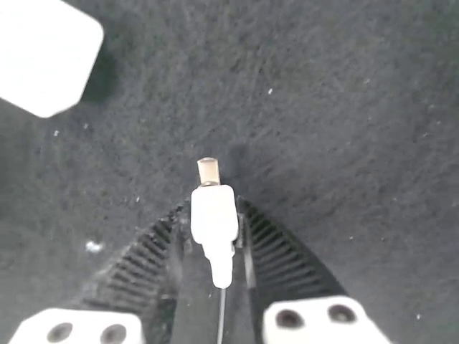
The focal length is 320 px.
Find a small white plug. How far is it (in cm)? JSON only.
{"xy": [212, 218], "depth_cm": 10.9}
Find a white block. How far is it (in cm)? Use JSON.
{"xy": [43, 56], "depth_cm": 8.8}
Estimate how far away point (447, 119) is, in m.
0.117
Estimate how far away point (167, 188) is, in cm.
12.7
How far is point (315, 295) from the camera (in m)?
0.082
